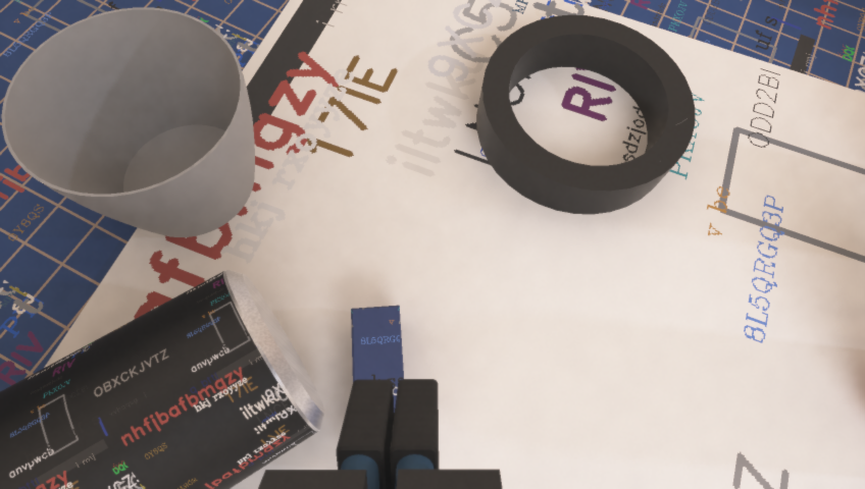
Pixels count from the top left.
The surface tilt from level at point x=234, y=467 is 67°.
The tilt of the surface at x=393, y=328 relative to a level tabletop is 1°.
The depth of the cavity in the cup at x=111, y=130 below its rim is 6.1cm.
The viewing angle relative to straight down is 22°.
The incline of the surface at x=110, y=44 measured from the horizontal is 83°.
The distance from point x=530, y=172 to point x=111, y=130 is 18.9cm.
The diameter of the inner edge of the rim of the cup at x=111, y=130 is 8.2cm.
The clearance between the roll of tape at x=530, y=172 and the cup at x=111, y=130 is 10.3cm.
